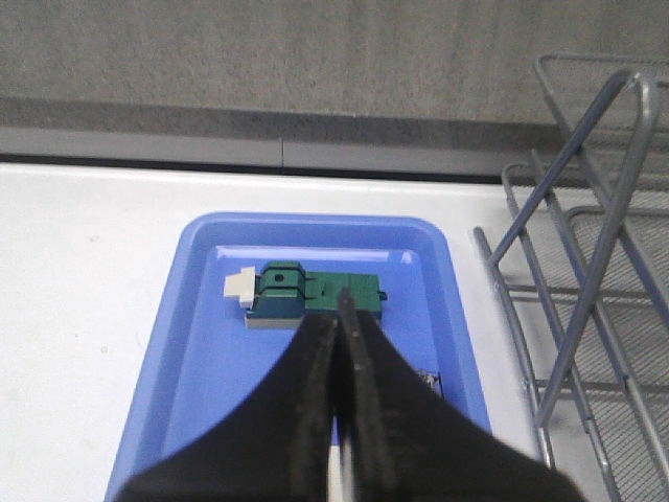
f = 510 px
Of the blue tray located at (189, 346) and pixel (305, 95), which lies nearer to the camera? If something is missing from the image, reply 'None'.
blue tray located at (189, 346)
Estimate how far from the lens pixel (267, 419) is. Measure in metres. Digits only.
0.073
